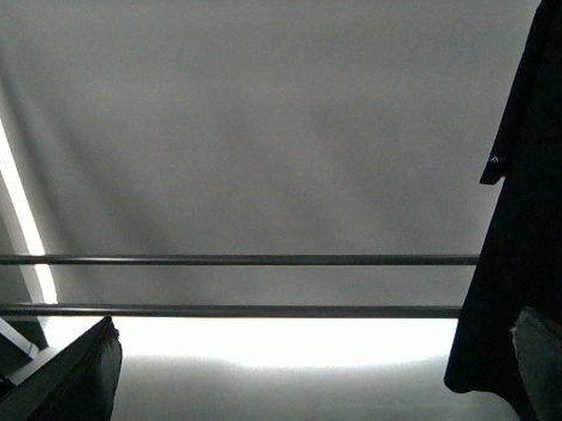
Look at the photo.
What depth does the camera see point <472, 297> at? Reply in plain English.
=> The distance between the lens and point <472, 297> is 81.3 cm.
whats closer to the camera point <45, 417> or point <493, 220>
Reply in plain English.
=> Between point <45, 417> and point <493, 220>, the one that comes first in depth is point <45, 417>.
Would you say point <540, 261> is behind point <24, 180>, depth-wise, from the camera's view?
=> no
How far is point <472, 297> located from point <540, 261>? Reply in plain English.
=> A straight line from point <472, 297> to point <540, 261> would be 13.2 cm long.
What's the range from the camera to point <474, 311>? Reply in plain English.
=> Measured from the camera, point <474, 311> is 81.3 cm away.
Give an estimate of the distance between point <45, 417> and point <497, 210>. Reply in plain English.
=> The segment joining point <45, 417> and point <497, 210> has a length of 76.2 cm.
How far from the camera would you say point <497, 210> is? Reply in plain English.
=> Point <497, 210> has a depth from the camera of 73.8 cm.
